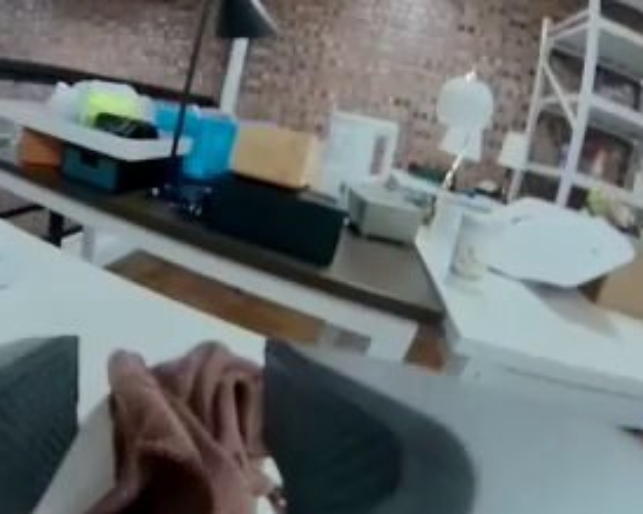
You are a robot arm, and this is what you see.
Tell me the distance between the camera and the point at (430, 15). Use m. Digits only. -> 2.22
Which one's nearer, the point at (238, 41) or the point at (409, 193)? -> point at (409, 193)
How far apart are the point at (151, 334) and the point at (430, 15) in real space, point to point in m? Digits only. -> 2.74
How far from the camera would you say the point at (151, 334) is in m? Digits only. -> 0.25
